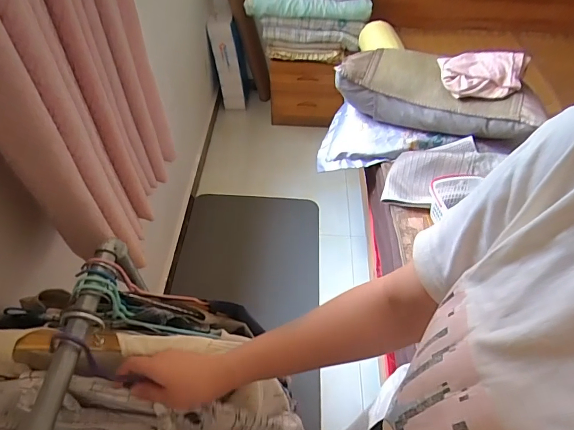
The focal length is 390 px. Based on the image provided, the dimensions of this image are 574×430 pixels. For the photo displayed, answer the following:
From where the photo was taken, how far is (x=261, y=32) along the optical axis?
5.771 feet

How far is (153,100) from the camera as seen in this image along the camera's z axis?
0.789 metres

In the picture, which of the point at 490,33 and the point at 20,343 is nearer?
the point at 20,343

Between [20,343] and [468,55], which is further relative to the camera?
[468,55]

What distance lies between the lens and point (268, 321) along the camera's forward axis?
179.9cm

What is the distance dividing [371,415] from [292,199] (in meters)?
1.323

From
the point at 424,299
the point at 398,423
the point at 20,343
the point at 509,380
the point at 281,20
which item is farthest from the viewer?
the point at 281,20

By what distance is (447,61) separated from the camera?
1.211 m

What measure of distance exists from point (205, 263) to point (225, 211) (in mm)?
261

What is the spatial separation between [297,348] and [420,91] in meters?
1.044

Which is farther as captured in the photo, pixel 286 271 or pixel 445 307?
pixel 286 271

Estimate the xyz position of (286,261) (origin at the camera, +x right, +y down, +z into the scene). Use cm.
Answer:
(-0.4, 22.5, 185.7)

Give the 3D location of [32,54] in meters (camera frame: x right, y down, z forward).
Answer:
(-0.280, -0.176, 0.427)

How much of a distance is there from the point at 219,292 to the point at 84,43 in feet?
4.662

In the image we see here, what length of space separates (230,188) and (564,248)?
64.72 inches

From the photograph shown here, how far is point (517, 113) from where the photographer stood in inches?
44.54

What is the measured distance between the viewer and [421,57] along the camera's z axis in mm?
1314

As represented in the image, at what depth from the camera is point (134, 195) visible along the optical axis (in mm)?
761

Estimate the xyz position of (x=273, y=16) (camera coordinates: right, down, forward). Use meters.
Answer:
(-0.059, -0.871, 1.705)

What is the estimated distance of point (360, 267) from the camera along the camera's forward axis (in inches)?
68.52

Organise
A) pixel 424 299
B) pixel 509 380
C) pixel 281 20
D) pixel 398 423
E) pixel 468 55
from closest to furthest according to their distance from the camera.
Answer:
1. pixel 509 380
2. pixel 398 423
3. pixel 424 299
4. pixel 468 55
5. pixel 281 20

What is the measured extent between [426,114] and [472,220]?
998mm

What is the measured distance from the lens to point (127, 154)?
2.315 ft
